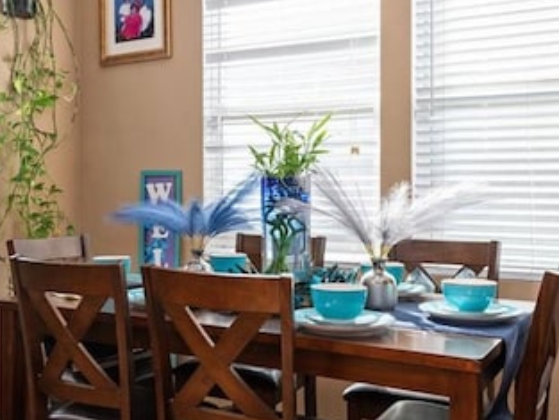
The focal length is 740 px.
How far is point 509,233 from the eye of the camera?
2994mm

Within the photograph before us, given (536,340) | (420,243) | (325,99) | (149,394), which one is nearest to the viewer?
(536,340)

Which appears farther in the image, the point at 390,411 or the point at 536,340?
the point at 390,411

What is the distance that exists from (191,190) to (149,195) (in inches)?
10.2

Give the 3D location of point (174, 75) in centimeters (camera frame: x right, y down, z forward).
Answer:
(-53, -67, 362)

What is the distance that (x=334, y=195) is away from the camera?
2.11m

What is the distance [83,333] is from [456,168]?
1.73 m

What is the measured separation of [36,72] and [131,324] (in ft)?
6.63

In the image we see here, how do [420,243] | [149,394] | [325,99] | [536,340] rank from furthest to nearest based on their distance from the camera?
[325,99], [420,243], [149,394], [536,340]

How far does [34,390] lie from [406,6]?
6.87 feet

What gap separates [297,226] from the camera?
2203mm

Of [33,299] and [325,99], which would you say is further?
[325,99]

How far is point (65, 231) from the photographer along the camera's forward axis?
12.3 feet

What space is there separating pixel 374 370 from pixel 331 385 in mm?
1546

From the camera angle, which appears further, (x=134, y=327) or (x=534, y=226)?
(x=534, y=226)

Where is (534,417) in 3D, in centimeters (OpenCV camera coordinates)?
(61, 50, 190)

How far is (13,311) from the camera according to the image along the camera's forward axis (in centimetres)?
228

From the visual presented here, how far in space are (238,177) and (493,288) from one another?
1.64 meters

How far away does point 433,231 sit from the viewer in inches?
121

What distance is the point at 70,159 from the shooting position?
3848 mm

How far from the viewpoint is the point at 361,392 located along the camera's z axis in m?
2.49

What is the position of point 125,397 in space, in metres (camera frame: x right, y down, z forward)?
(-0.42, 0.51, 1.97)

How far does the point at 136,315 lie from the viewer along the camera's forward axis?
2038 mm
